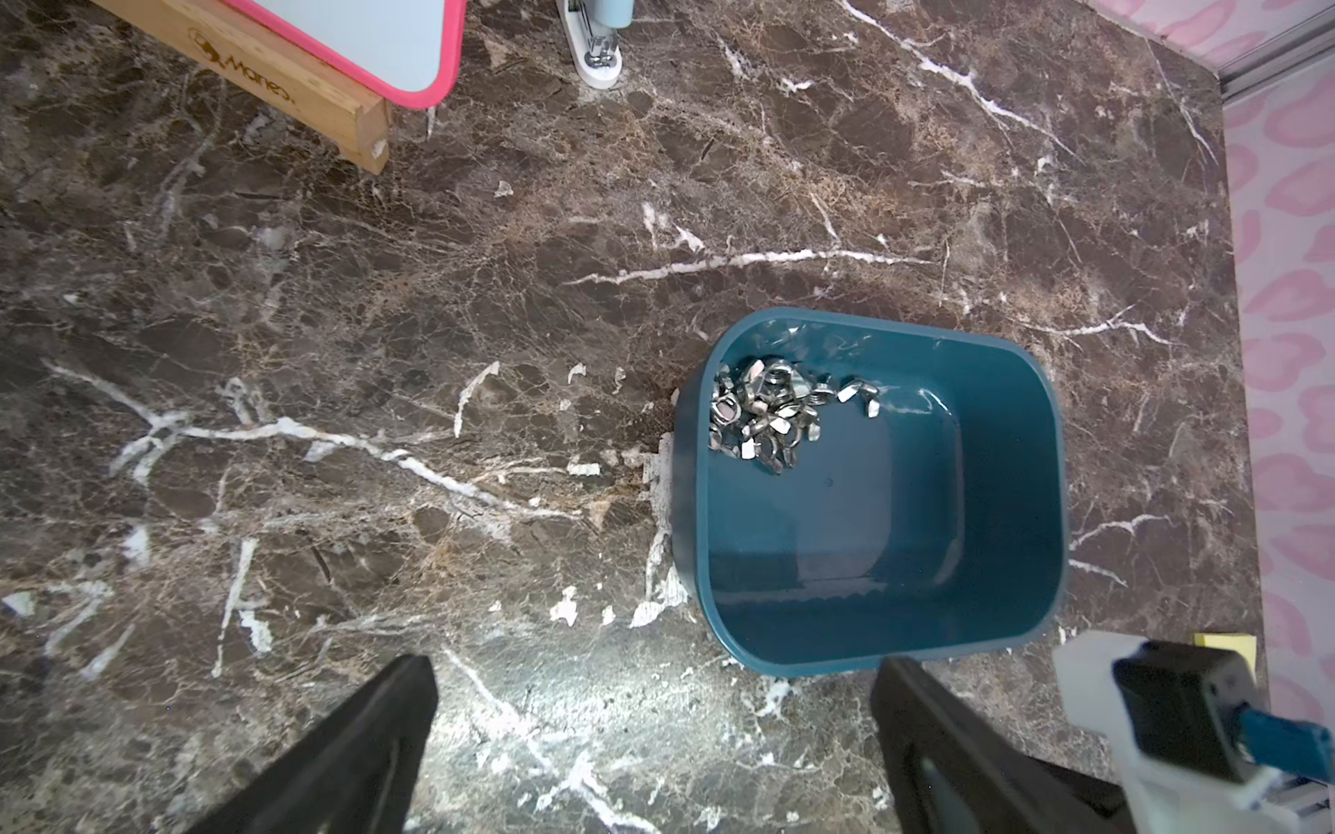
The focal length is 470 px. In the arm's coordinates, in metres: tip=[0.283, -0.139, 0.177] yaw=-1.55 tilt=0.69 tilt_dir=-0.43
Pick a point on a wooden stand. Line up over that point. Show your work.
Wooden stand: at (201, 27)
Spot straight below the gripper: (548, 562)
Error right in the image ≈ -0.137 m
Error up in the image ≈ 0.192 m
Image right, in the arm's axes = (cos(yaw), sin(yaw)) = (cos(-1.55), sin(-1.55)) = (0.021, -1.000)
Image up, in the arm's axes = (-sin(yaw), cos(yaw)) = (1.000, 0.021)
Move = error right × image right + error up × image up = -0.137 × (0.021, -1.000) + 0.192 × (1.000, 0.021) = (0.189, 0.141) m
Target = tip + move = (0.283, -0.139) + (0.189, 0.141) = (0.472, 0.002) m
Length of the move = √(0.189² + 0.141²) = 0.236 m
Lined up to begin with (within 0.02 m)? 0.236 ≥ 0.02, so no
